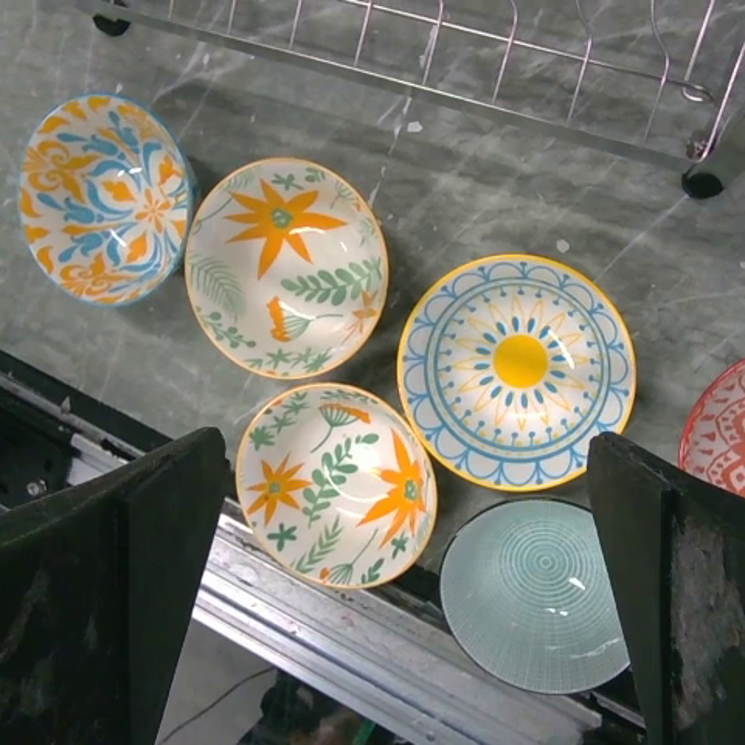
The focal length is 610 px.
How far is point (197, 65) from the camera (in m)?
0.387
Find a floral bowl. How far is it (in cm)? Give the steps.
Position in the image: (109, 187)
Opposite edges: (79, 297), (129, 102)
Apparent span = √((129 − 79)² + (297 − 102)²) = 201 px
Actual span ≈ 12.0 cm
Distance = focal length × actual span / apparent span = 610 × 12.0 / 201 = 36.4 cm
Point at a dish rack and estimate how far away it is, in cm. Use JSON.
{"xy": [646, 92], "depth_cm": 33.1}
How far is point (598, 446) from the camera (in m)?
0.137
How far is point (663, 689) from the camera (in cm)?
10.3
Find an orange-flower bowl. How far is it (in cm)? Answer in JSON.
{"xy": [336, 477], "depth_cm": 39.7}
